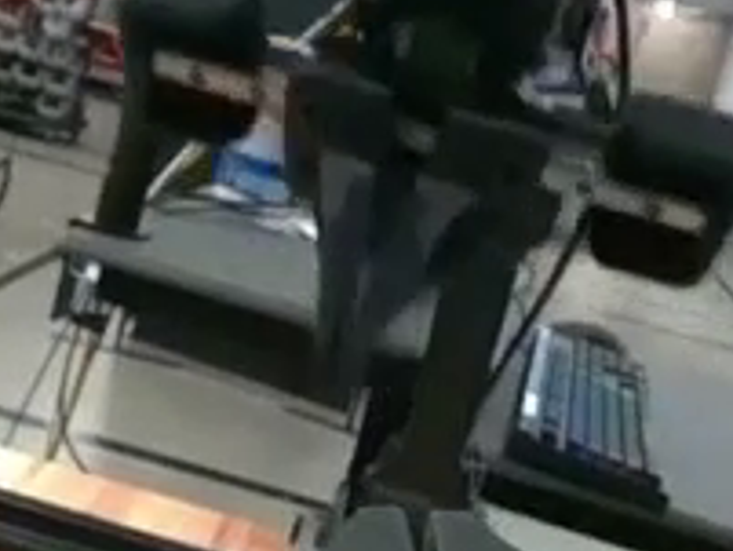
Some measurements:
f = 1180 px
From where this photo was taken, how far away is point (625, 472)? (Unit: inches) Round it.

39 inches

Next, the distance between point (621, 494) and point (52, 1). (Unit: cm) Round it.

336 centimetres

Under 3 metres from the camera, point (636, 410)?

Yes

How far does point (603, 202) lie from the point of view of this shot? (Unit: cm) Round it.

32 centimetres

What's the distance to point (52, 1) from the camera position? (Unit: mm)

3876 millimetres

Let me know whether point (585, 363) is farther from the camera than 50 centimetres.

Yes

